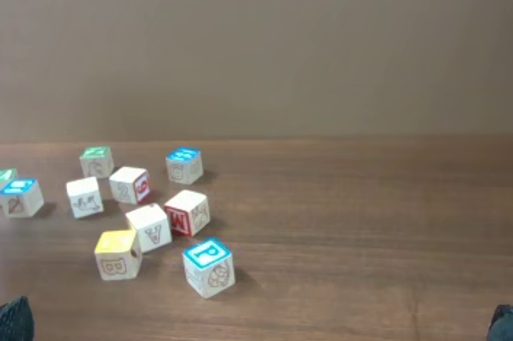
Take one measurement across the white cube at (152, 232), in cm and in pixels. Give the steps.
True size ≈ 3.9 cm
Endpoints: (143, 208), (158, 247)
Apparent size = √((158 - 143)² + (247 - 208)²) = 42 px
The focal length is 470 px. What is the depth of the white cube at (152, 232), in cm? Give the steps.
Depth = focal length × true size / apparent size = 470 × 3.9 / 42 = 43.6 cm
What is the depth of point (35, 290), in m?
0.391
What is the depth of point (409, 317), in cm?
33.8
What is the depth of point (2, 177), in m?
0.519
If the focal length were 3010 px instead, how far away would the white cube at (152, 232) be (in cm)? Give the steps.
Depth = focal length × true size / apparent size = 3010 × 3.9 / 42 = 279.5 cm
